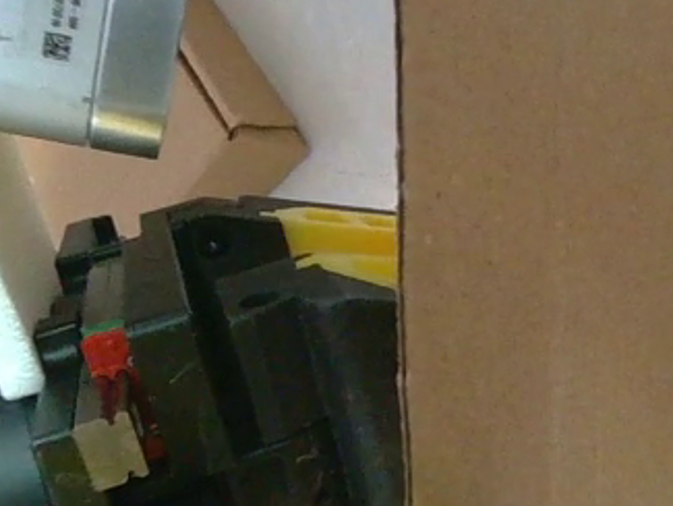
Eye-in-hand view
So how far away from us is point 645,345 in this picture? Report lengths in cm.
13.4
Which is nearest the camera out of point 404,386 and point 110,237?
point 404,386
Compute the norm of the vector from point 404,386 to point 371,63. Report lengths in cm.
25.6
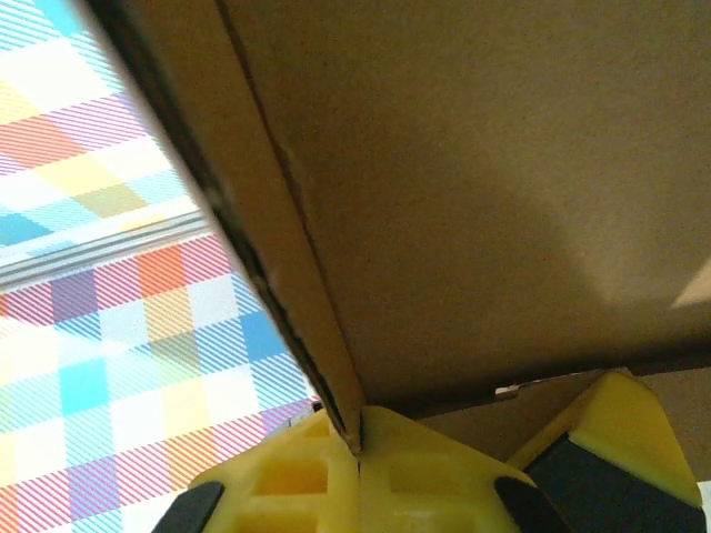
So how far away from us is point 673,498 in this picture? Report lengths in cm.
10.5
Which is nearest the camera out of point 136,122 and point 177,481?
point 136,122
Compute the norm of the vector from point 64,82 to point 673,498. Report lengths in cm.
62.3
